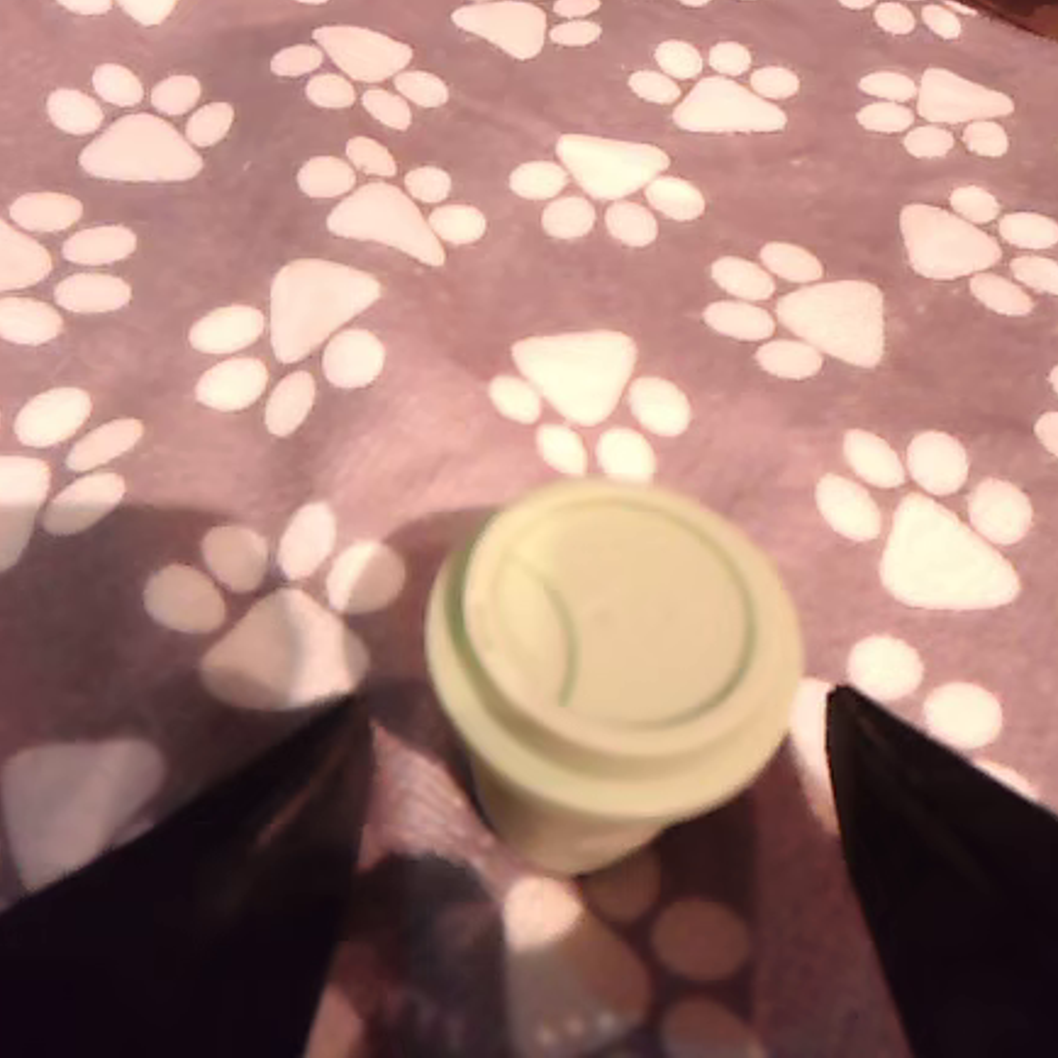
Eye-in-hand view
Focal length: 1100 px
[request] width of the pale yellow-green coffee cup?
[reply] approximately 3.4 cm
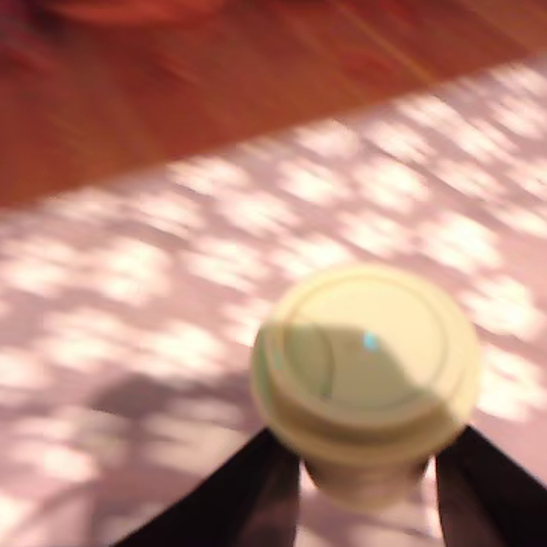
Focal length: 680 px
[request] width of the pale yellow coffee cup?
[reply] approximately 3.4 cm
